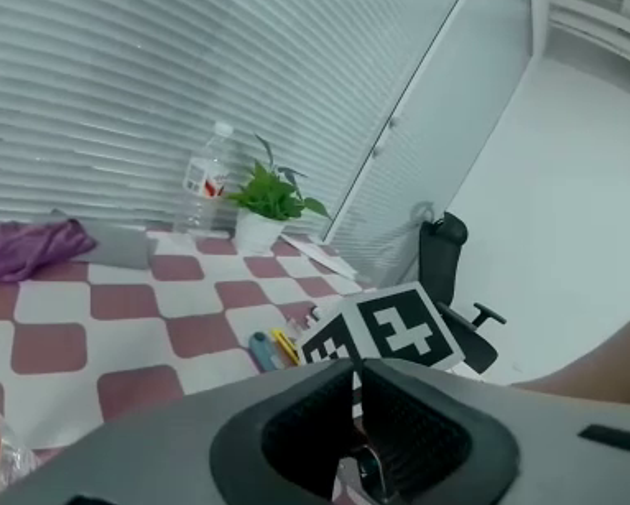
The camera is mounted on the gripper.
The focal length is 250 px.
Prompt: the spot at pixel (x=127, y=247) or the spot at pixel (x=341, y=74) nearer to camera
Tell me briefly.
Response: Pretty sure it's the spot at pixel (x=127, y=247).

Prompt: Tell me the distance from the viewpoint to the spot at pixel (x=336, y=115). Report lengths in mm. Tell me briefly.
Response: The camera is 596 millimeters from the spot at pixel (x=336, y=115).

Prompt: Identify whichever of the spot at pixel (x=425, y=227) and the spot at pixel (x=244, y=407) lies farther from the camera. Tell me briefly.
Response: It would be the spot at pixel (x=425, y=227).

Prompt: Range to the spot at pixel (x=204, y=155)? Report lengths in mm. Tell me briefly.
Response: Around 388 millimeters.

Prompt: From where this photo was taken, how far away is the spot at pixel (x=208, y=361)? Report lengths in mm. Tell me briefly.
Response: It's roughly 283 millimeters from the lens.

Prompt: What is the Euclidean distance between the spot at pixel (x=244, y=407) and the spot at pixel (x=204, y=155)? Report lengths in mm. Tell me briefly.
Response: roughly 413 millimeters

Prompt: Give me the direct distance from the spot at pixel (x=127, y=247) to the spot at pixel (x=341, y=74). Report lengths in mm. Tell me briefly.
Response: That's roughly 587 millimeters.

